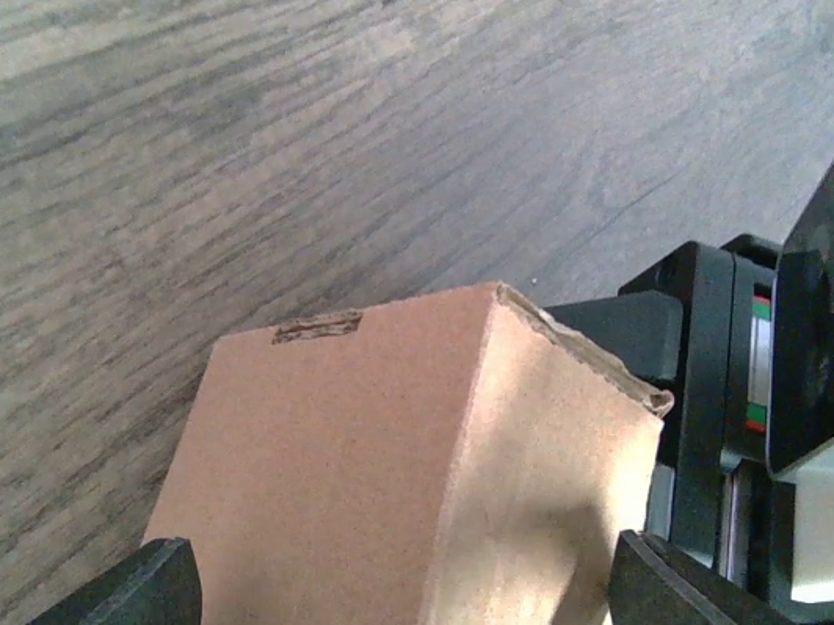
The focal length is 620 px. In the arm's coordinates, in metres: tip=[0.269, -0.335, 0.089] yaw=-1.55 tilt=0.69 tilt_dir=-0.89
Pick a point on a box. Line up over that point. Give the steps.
Box: at (403, 487)
Where the gripper would land: (405, 572)
Error right in the image ~ -0.007 m
Error up in the image ~ 0.016 m
Image right, in the arm's axes = (cos(yaw), sin(yaw)) = (cos(-1.55), sin(-1.55)) = (0.021, -1.000)
Image up, in the arm's axes = (-sin(yaw), cos(yaw)) = (1.000, 0.021)
Move = error right * image right + error up * image up = -0.007 * (0.021, -1.000) + 0.016 * (1.000, 0.021) = (0.016, 0.007) m
Target = tip + move = (0.269, -0.335) + (0.016, 0.007) = (0.285, -0.328) m
Distance to move = sqrt(0.016**2 + 0.007**2) = 0.017 m
Lined up before the move (within 0.02 m)? 0.017 < 0.02, so yes
